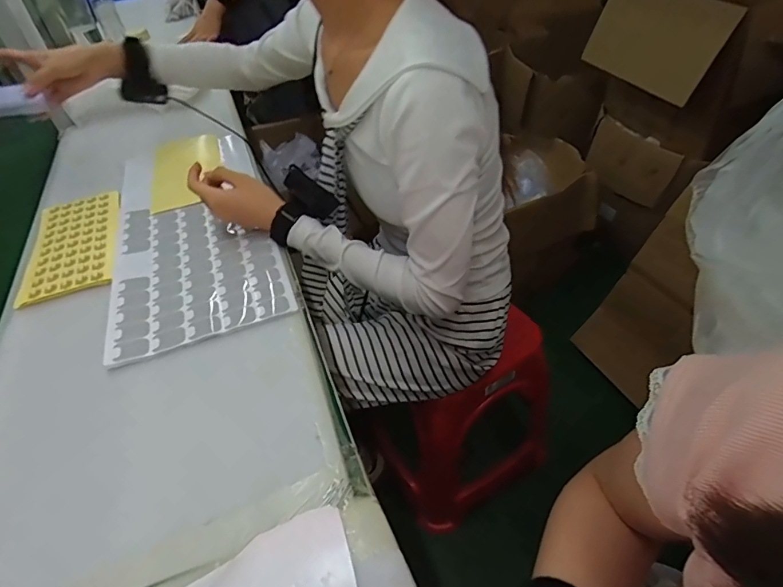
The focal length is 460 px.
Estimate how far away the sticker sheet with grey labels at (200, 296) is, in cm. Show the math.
Edge pixels: (109, 295), (296, 295)
True size ~ 23.3 cm
Size in the image = 296 - 109 = 187 px
Depth = focal length * true size / size in the image = 460 * 23.3 / 187 = 57.3 cm
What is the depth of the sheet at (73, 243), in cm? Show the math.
Edge pixels: (118, 192), (14, 308)
True size ~ 21.0 cm
Size in the image = sqrt((118 - 14)**2 + (308 - 192)**2) = 156 px
Depth = focal length * true size / size in the image = 460 * 21.0 / 156 = 61.9 cm
